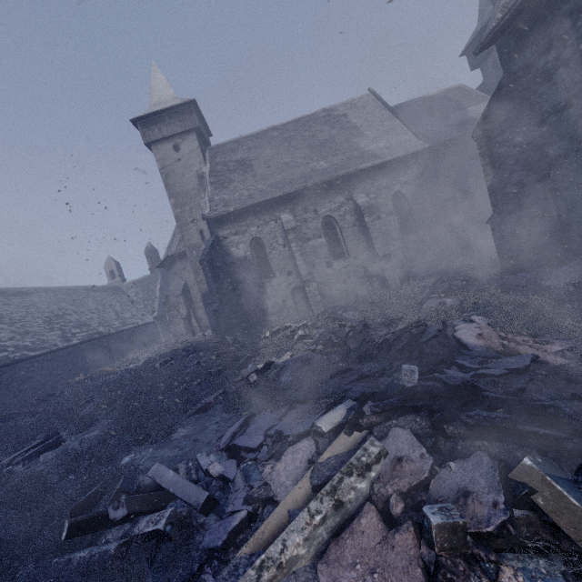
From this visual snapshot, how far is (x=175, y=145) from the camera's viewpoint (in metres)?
19.2

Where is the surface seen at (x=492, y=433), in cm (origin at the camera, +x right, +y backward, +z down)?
(159, -229, 112)

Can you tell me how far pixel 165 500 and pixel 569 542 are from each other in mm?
3877

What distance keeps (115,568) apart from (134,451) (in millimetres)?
3803

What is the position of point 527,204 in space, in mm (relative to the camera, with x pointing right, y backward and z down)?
(7218, -8867, -2646)

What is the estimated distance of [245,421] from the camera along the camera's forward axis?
15.9 ft

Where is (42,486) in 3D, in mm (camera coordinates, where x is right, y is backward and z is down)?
(-4237, -4957, 3338)

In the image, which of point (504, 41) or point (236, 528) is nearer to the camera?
point (236, 528)

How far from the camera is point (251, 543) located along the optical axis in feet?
8.45

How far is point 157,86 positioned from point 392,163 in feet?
55.7

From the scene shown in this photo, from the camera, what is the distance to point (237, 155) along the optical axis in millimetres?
19656

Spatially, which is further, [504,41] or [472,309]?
[504,41]

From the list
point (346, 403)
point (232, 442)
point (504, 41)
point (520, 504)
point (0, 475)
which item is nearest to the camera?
point (520, 504)

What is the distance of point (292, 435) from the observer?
4.02 metres

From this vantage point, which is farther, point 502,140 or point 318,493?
point 502,140

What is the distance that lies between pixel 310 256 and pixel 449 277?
7.93 metres

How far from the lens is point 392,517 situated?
2.21 m

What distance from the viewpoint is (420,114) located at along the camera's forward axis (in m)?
19.2

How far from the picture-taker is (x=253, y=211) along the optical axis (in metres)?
16.9

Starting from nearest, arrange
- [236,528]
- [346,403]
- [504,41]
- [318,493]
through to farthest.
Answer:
[318,493] → [236,528] → [346,403] → [504,41]

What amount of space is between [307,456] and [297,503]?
0.48 m

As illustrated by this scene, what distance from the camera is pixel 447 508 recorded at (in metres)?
1.94

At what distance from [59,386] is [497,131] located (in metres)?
25.6
